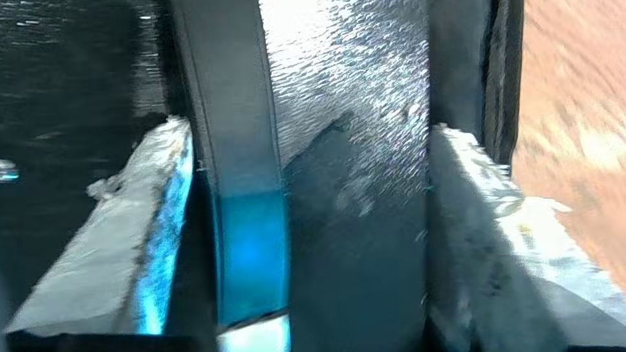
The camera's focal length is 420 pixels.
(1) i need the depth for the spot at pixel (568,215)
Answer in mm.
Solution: Around 401 mm.
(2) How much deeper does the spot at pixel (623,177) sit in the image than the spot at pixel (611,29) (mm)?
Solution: Around 59 mm.
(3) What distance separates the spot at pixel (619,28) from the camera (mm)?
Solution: Around 352 mm.
